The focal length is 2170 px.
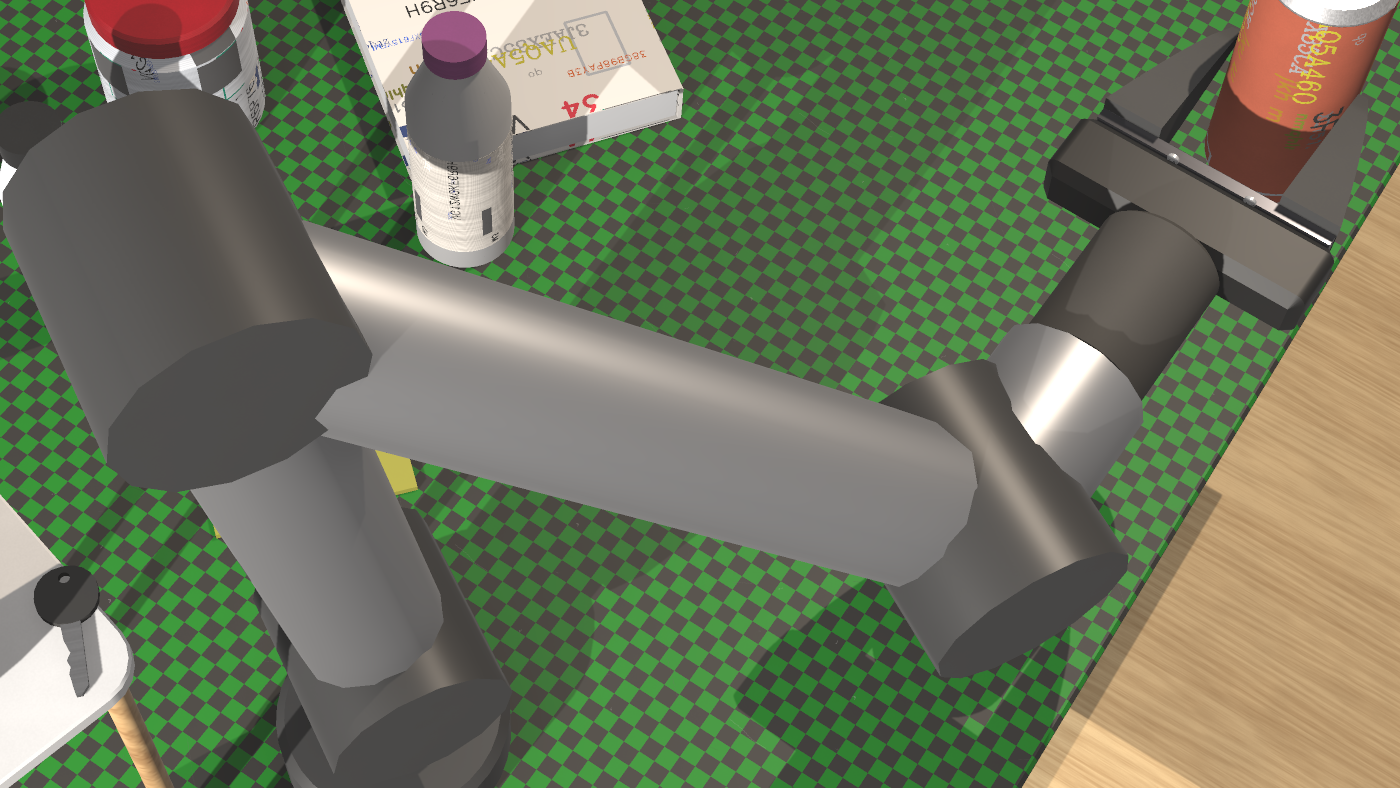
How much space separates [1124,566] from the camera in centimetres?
77.9

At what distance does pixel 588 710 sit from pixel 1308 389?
107.2 cm

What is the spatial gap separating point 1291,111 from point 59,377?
1.986 ft

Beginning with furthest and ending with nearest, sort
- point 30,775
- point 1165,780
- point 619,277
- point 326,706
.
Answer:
point 1165,780 > point 619,277 > point 30,775 > point 326,706

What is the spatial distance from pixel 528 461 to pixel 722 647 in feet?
1.251

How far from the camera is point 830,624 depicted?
3.422ft

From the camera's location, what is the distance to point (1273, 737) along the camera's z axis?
1.739 meters

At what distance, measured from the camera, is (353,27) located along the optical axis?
1.200m

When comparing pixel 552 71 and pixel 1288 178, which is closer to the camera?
pixel 1288 178

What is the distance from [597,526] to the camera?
41.77 inches

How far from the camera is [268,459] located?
64.4 centimetres

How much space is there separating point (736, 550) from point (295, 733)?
0.758ft

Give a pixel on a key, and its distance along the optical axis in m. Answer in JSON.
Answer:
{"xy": [69, 613], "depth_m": 0.743}

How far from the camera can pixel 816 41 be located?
47.86 inches

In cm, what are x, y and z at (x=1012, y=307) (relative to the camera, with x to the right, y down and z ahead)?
(16.3, -4.5, 113.7)

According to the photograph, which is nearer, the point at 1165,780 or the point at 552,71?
the point at 552,71

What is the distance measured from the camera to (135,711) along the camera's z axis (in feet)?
2.552

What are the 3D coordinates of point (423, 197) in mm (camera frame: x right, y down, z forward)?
(-138, -98, 1086)
